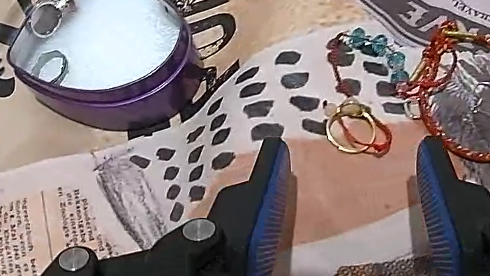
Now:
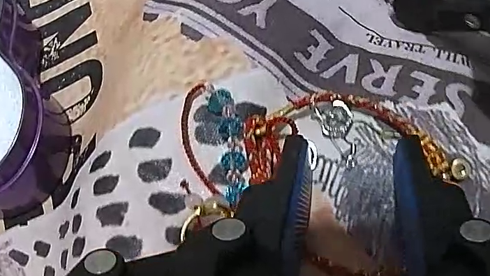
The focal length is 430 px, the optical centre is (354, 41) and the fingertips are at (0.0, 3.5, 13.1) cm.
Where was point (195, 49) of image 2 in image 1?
[327, 2]
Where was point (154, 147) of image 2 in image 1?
[295, 64]
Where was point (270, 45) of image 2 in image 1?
[381, 7]
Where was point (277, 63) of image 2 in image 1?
[386, 18]
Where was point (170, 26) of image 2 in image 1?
out of view
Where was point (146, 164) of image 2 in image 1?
[288, 76]
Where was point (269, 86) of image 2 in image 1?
[381, 32]
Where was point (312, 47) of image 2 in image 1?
[411, 11]
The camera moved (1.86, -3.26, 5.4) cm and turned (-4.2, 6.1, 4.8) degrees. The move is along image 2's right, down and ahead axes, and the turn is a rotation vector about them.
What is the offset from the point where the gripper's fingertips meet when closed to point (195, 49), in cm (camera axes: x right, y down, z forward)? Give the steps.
Same point in image 1: (327, 2)
Lens distortion: too large to triangulate
Depth by eye ≈ 13.8 cm
Right of the camera ≈ -5.4 cm
Down from the camera ≈ 0.3 cm
Offset = (right, down, depth) - fingertips = (-5.4, 0.3, 13.8) - (0.0, 3.5, 13.1) = (-5.4, -3.2, 0.7) cm
Would the fingertips close on that exact spot? no
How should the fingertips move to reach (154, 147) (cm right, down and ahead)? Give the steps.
Same point in image 1: (295, 64)
Lens distortion: too large to triangulate
Depth by eye ≈ 11.8 cm
Right of the camera ≈ -6.1 cm
Down from the camera ≈ 3.2 cm
Offset = (right, down, depth) - fingertips = (-6.1, 3.2, 11.8) - (0.0, 3.5, 13.1) = (-6.1, -0.3, -1.3) cm
Would the fingertips close on that exact spot? no
